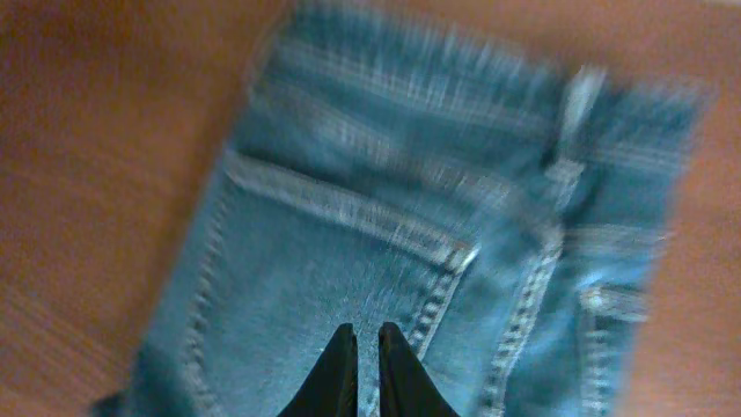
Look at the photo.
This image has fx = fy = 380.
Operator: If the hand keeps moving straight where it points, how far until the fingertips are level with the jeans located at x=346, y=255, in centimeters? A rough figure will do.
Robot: 9 centimeters.
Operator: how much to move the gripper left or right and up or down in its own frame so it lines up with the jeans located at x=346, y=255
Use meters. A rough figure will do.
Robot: 0.01 meters left, 0.03 meters down.
